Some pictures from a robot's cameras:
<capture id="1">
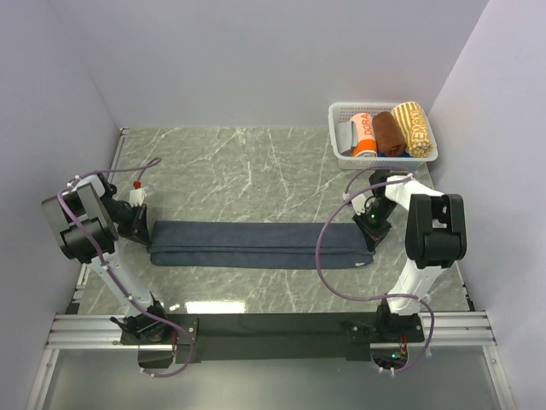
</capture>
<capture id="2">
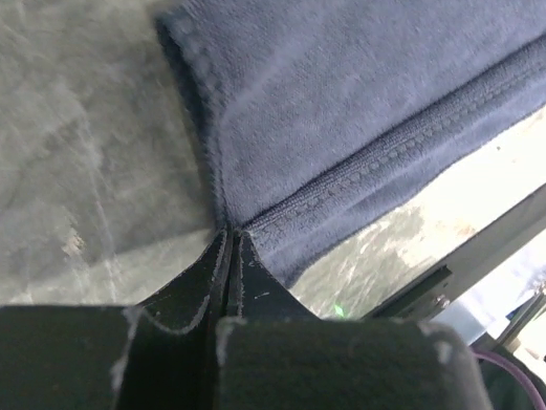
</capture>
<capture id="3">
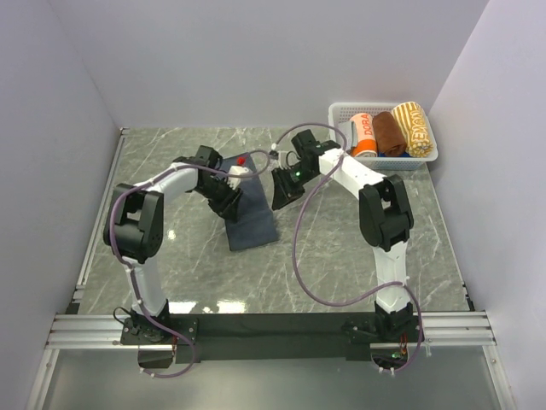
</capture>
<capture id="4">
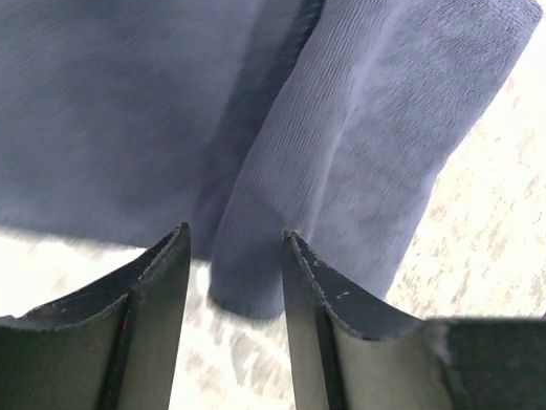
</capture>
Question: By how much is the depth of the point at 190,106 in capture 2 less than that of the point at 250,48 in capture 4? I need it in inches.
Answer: 1.7 inches

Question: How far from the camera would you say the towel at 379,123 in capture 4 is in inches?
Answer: 6.4 inches

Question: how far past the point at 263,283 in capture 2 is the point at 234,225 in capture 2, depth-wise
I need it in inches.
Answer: 2.5 inches

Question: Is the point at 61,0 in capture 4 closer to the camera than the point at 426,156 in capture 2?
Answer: Yes

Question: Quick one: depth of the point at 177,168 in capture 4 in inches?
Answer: 6.5 inches

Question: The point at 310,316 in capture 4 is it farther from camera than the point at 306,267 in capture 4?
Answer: No

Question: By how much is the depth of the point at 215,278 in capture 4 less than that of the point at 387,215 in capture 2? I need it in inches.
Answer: 3.2 inches

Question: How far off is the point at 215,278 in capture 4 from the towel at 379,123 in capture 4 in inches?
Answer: 3.4 inches

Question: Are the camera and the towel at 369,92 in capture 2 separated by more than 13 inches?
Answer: No

